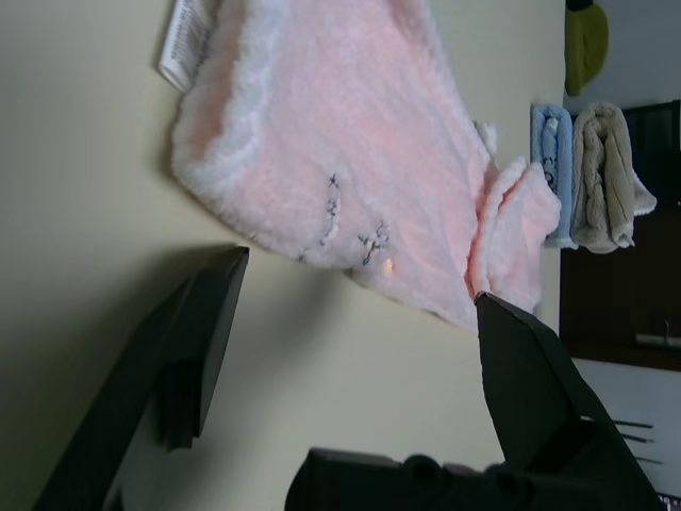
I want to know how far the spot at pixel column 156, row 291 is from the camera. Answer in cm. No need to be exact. 11 centimeters
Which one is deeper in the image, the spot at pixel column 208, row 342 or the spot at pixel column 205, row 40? the spot at pixel column 205, row 40
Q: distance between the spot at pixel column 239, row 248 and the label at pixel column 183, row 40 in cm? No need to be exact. 6 centimeters
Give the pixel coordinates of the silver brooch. silver brooch not found
